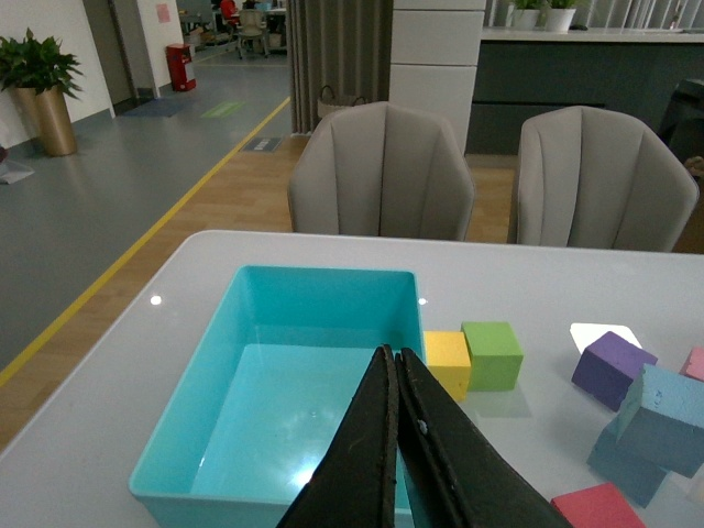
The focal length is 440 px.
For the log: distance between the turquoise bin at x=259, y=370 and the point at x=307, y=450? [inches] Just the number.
5.5
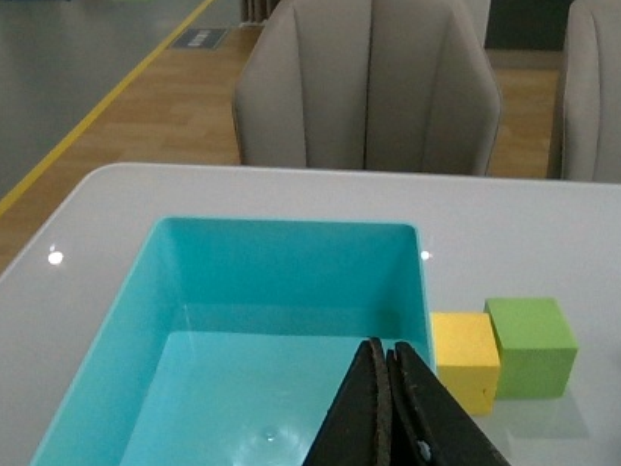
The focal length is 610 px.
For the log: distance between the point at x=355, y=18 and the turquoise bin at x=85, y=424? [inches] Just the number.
29.6
